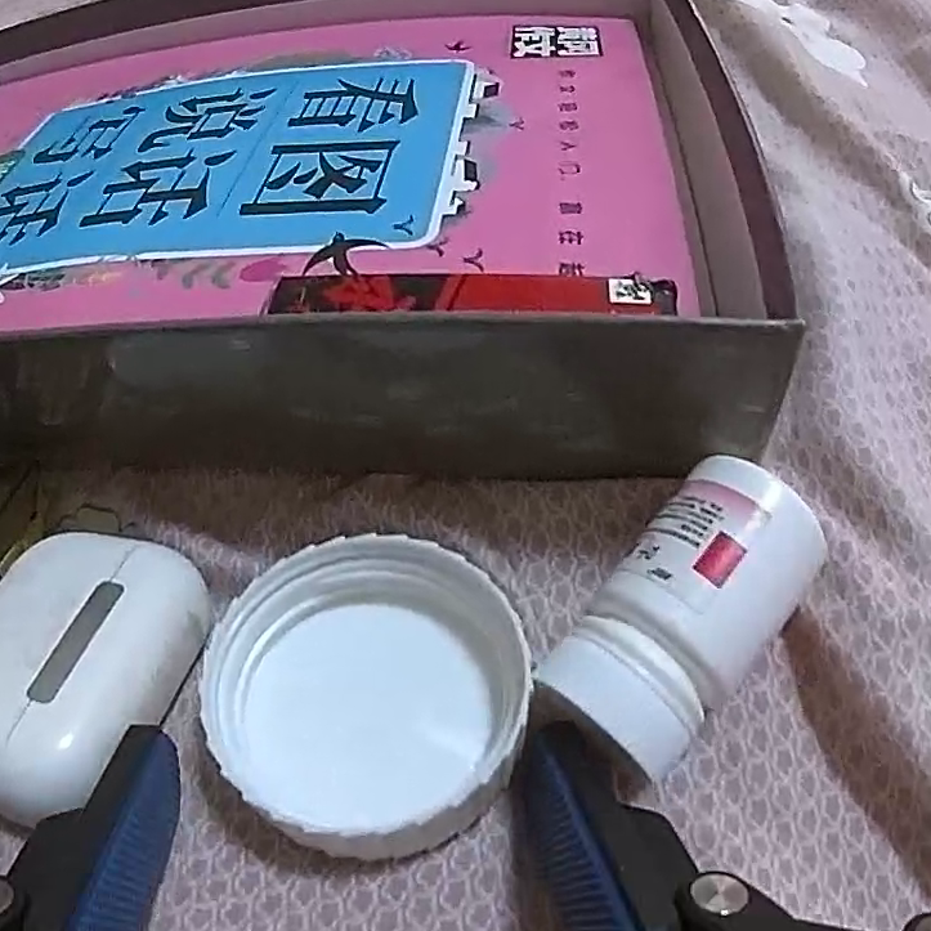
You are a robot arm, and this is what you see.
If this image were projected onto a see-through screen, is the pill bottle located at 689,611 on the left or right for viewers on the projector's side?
right

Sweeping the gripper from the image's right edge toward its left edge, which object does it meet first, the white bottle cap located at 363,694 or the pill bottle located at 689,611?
the pill bottle

